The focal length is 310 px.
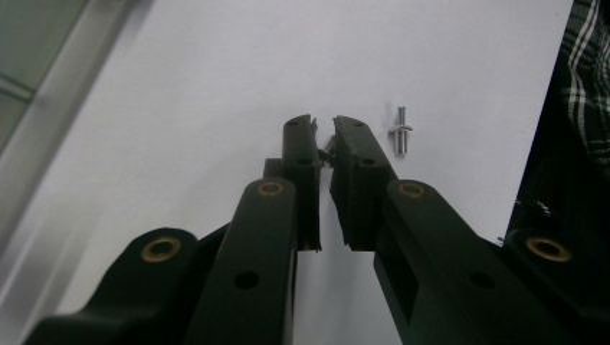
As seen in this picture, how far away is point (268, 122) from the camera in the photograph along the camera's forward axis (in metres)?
0.123

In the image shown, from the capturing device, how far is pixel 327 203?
0.113 meters

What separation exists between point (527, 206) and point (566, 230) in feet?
0.073

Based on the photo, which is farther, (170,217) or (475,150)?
(475,150)

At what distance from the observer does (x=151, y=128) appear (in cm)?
11.6

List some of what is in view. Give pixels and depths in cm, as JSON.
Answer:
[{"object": "loose screw", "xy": [402, 132], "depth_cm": 12.9}]

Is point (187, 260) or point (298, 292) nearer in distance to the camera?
point (187, 260)

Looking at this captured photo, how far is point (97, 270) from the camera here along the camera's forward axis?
0.108 metres

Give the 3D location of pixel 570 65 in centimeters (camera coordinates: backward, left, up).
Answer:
(-17.4, -14.9, 6.0)

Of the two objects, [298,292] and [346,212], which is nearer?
[346,212]

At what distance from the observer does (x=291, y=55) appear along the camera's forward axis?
0.127m

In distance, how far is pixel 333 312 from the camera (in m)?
0.119

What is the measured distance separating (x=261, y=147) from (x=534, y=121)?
12.5cm

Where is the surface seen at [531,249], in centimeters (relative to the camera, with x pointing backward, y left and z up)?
(-6.3, -4.6, -1.6)

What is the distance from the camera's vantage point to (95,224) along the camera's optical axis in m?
0.110

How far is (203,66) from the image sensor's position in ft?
0.398

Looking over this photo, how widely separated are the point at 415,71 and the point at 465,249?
9.6 cm

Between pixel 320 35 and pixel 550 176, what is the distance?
0.496ft
